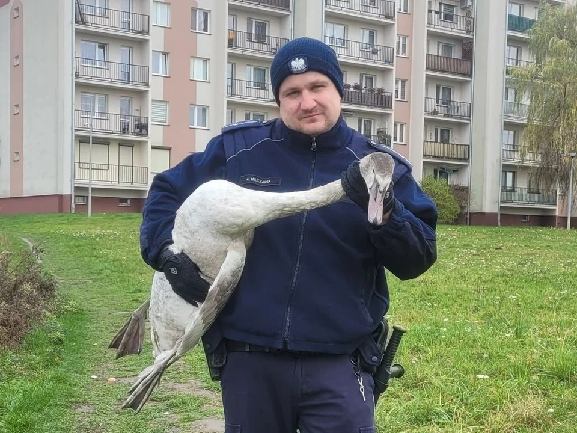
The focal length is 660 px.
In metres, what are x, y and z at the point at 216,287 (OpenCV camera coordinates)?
(-0.25, 0.24, 2.30)

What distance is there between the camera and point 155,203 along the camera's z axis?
2617 mm

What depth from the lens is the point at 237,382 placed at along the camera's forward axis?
7.87 feet

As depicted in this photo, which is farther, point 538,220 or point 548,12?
point 538,220

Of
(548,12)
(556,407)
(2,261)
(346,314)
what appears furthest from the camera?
(548,12)

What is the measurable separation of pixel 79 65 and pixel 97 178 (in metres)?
5.12

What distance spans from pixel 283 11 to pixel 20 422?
3231 cm

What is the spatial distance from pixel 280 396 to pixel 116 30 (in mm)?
30608

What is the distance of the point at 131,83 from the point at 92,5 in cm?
385

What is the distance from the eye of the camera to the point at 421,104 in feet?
122

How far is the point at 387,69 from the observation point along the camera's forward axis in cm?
3693

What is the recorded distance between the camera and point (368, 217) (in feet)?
7.03

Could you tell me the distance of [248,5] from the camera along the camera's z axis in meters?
33.4

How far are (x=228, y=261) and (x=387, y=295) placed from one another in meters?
0.66

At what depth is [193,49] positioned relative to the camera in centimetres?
3226

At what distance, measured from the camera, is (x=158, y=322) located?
8.61 feet

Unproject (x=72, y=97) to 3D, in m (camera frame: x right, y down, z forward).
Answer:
(-9.44, -5.18, 28.98)

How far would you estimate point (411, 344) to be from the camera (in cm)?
579

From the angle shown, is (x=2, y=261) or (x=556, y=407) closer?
(x=556, y=407)

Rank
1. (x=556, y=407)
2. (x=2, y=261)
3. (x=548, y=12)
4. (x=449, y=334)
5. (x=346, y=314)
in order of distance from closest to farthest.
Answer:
(x=346, y=314)
(x=556, y=407)
(x=449, y=334)
(x=2, y=261)
(x=548, y=12)

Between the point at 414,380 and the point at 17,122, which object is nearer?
the point at 414,380

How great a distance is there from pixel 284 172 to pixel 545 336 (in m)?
4.38

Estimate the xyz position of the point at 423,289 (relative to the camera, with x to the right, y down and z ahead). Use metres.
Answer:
(1.85, 1.00, 9.11)
